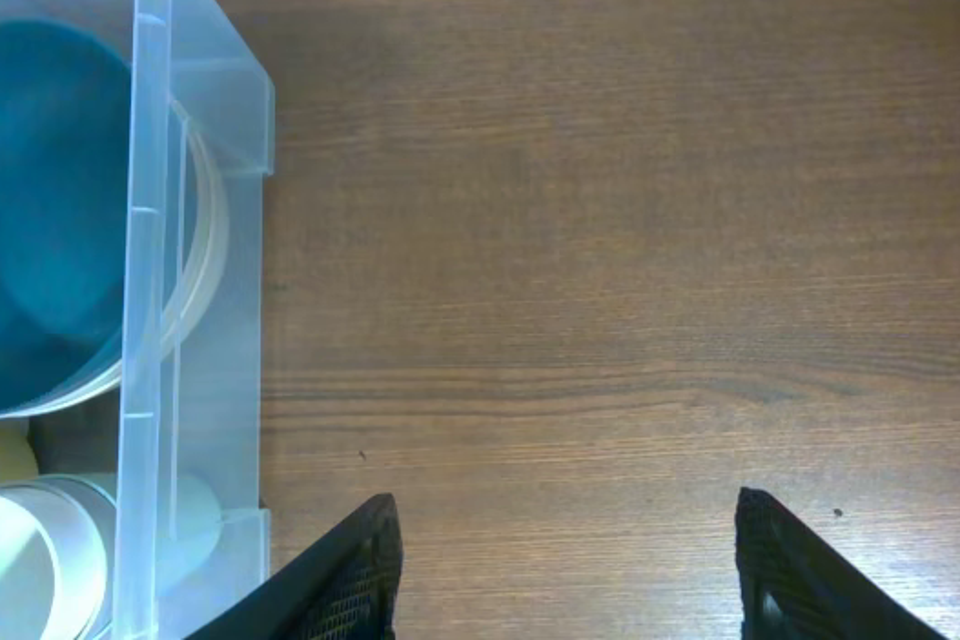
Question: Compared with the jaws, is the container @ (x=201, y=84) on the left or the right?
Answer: Left

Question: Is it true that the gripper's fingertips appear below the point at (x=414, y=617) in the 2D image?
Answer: No

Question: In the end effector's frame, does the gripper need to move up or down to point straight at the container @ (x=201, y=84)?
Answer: Up

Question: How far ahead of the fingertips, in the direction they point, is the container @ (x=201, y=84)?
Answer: About 23.3 cm

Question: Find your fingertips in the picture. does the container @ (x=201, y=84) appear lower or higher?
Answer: Higher

